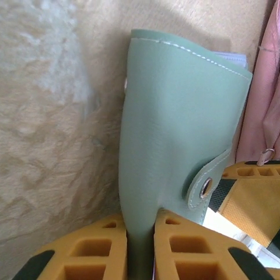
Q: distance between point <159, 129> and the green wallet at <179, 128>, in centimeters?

1.0 cm

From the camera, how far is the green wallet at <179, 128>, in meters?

0.073 m

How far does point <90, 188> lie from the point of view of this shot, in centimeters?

8.4 cm

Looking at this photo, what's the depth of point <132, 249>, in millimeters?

76 mm

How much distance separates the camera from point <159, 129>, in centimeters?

6.6 cm

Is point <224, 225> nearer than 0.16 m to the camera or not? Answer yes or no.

no

